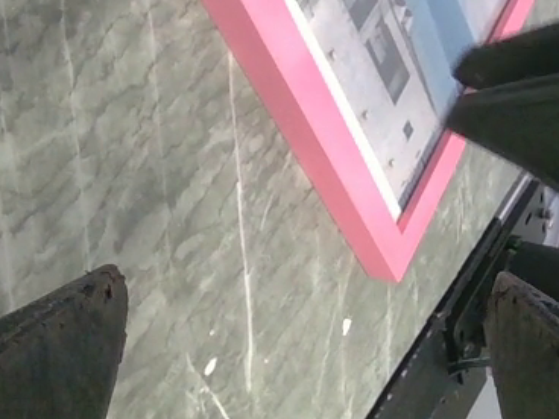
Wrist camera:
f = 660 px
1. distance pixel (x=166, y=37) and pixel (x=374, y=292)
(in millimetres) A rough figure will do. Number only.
208
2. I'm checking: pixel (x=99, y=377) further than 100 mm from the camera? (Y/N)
Y
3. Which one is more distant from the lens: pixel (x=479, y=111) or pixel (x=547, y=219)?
pixel (x=547, y=219)
